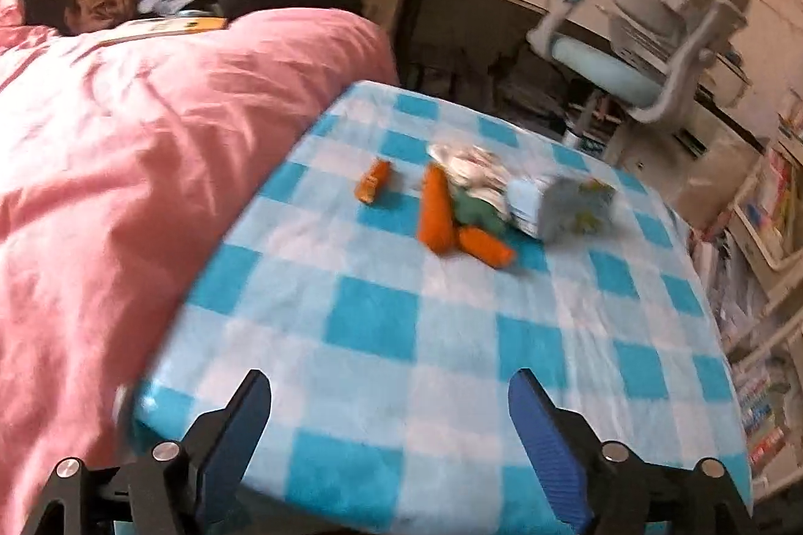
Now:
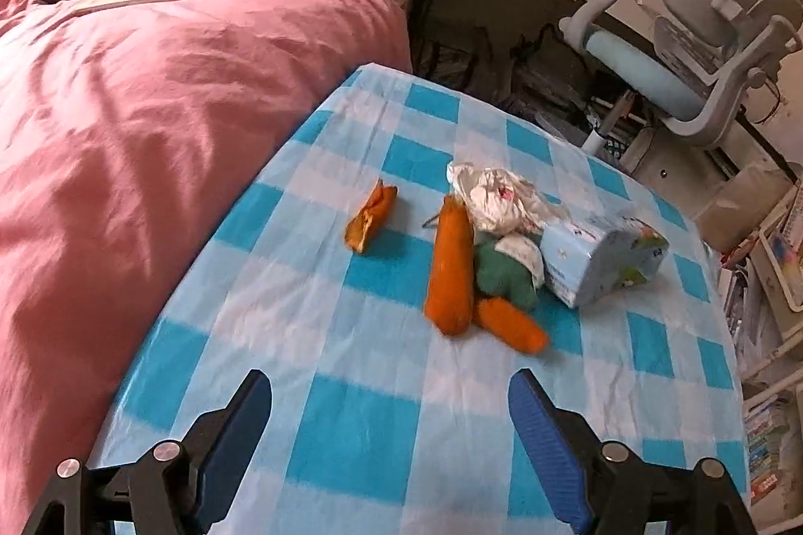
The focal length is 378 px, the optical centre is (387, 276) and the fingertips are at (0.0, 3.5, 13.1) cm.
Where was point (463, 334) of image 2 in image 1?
[449, 254]
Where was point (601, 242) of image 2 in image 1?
[551, 186]
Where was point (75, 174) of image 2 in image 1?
[153, 147]
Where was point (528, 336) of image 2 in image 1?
[499, 254]
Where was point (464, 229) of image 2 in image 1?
[442, 183]
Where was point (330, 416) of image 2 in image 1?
[353, 302]
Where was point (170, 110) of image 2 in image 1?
[218, 110]
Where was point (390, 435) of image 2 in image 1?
[398, 315]
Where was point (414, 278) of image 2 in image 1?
[409, 219]
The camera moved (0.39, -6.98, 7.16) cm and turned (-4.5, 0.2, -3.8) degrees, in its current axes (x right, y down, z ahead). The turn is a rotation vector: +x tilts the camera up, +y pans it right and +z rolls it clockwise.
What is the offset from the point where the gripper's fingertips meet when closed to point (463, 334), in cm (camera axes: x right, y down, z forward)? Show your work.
In image 1: (449, 254)
Lens distortion: small
Corrected for the turn = (449, 254) rotated by (4.5, -0.2, 3.8) degrees = (450, 228)
Parallax in y = 228 - 334 = -106 px
Pixels from centre = 228 - 276 = -48 px
Depth = (focal length · move down - pixels from centre · move ahead) / parallax = (378 · (-6.98) - (-48) · 7.16) / (-106) = (-2638.44 - (-343.68)) / (-106) = -2294.76 / (-106) = 21.6 cm
Right of the camera ≈ 4.5 cm
Down from the camera ≈ 3.4 cm
Offset = (right, down, depth) - fingertips = (4.5, 3.4, 21.6) - (0.0, 3.5, 13.1) = (4.5, -0.1, 8.5) cm
Between the fingers? no
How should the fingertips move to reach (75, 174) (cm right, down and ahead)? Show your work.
In image 1: (153, 147)
Lens distortion: too large to triangulate
Estimated depth ≈ 15.0 cm
Right of the camera ≈ -17.4 cm
Down from the camera ≈ -5.7 cm
Offset = (right, down, depth) - fingertips = (-17.4, -5.7, 15.0) - (0.0, 3.5, 13.1) = (-17.4, -9.2, 1.9) cm
Between the fingers? no
